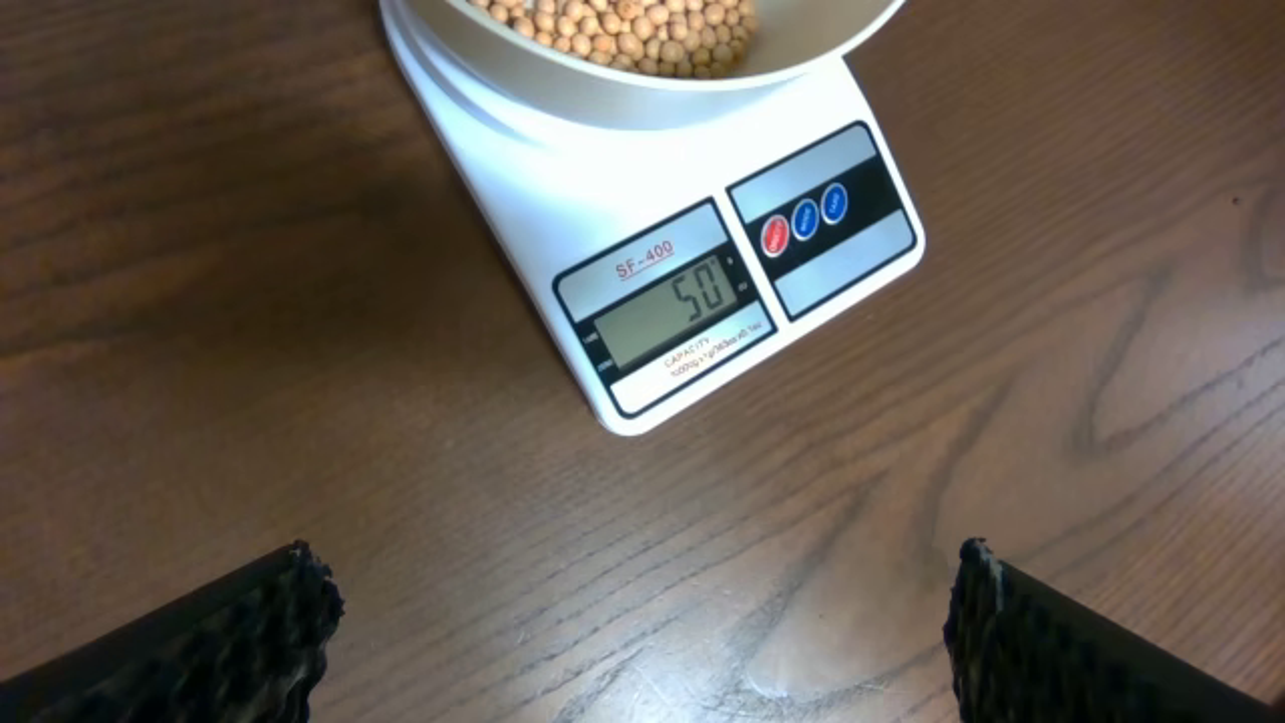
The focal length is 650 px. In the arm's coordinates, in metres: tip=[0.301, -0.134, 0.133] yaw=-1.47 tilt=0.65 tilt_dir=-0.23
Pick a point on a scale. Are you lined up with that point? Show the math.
Scale: at (697, 237)
Spot straight below the gripper: (550, 515)
Gap right in the image ≈ 0.047 m
Gap up in the image ≈ 0.098 m
Image right, in the arm's axes = (cos(yaw), sin(yaw)) = (cos(-1.47), sin(-1.47)) = (0.101, -0.995)
Image up, in the arm's axes = (-sin(yaw), cos(yaw)) = (0.995, 0.101)
Move = gap right * image right + gap up * image up = 0.047 * (0.101, -0.995) + 0.098 * (0.995, 0.101) = (0.102, -0.037) m
Goal = tip + move = (0.301, -0.134) + (0.102, -0.037) = (0.403, -0.171) m
Length of the move = sqrt(0.102^2 + (-0.037)^2) = 0.109 m
Lined up (within 0.02 m)? 0.109 >= 0.02, so no
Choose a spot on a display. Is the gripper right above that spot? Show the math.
Display: at (689, 300)
Spot straight below the gripper: (550, 515)
Gap right in the image ≈ 0.045 m
Gap up in the image ≈ 0.076 m
Image right, in the arm's axes = (cos(yaw), sin(yaw)) = (cos(-1.47), sin(-1.47)) = (0.101, -0.995)
Image up, in the arm's axes = (-sin(yaw), cos(yaw)) = (0.995, 0.101)
Move = gap right * image right + gap up * image up = 0.045 * (0.101, -0.995) + 0.076 * (0.995, 0.101) = (0.080, -0.037) m
Goal = tip + move = (0.301, -0.134) + (0.080, -0.037) = (0.381, -0.171) m
Length of the move = sqrt(0.080^2 + (-0.037)^2) = 0.088 m
Lined up (within 0.02 m)? 0.088 >= 0.02, so no
